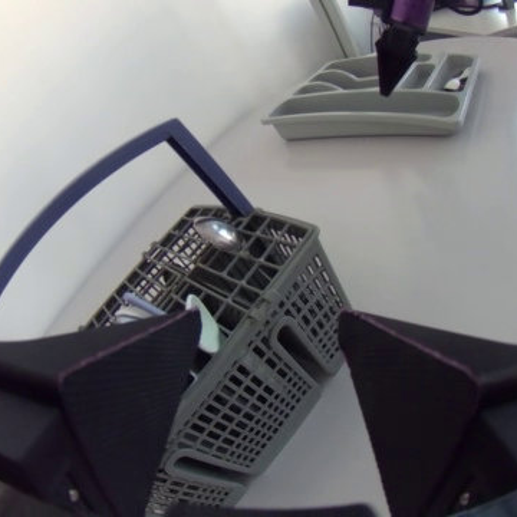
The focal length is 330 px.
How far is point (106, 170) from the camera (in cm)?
16.3
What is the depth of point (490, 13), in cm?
73.1
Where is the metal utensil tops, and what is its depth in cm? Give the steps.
Pixel: (214, 229)
Opposite edges: (194, 221), (238, 243)
Size in pixels = sqrt((238 - 194)^2 + (243 - 221)^2) = 49 px
Real size ≈ 3.2 cm
Depth = focal length * real size / size in pixels = 330 * 3.2 / 49 = 21.6 cm
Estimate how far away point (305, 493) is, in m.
0.176
